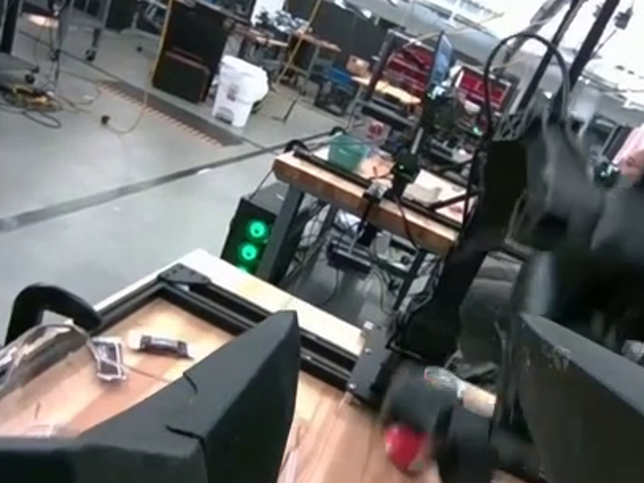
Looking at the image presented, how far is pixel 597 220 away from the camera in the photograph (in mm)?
271

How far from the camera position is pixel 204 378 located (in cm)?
7.4

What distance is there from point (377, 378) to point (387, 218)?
39.91 inches

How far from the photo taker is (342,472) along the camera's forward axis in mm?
589

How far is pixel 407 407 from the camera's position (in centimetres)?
30.4

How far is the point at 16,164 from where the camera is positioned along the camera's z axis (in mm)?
2967

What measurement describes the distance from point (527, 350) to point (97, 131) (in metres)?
4.197

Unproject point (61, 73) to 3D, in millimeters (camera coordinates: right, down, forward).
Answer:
(-2237, -1446, 4638)

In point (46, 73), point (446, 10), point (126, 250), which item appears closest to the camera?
point (126, 250)

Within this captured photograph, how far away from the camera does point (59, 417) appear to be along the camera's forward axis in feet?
1.738

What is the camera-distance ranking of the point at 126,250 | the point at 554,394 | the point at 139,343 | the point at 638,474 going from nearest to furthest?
the point at 638,474 → the point at 554,394 → the point at 139,343 → the point at 126,250

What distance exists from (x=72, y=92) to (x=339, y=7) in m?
2.560

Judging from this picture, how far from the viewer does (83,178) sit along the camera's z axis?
3105mm

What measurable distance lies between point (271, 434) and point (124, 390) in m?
0.565

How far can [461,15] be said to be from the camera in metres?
4.730

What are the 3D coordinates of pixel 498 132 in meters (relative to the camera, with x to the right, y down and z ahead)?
(0.205, -0.126, 0.582)

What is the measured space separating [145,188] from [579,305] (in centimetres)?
325.8

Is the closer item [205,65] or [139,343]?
[139,343]

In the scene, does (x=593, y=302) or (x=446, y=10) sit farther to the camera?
(x=446, y=10)

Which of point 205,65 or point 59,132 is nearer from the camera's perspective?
point 59,132

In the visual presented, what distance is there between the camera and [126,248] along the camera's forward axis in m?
2.587

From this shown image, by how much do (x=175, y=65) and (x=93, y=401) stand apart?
5.117 metres

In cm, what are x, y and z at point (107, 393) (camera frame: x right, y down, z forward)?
(-23.3, 16.6, 57.8)
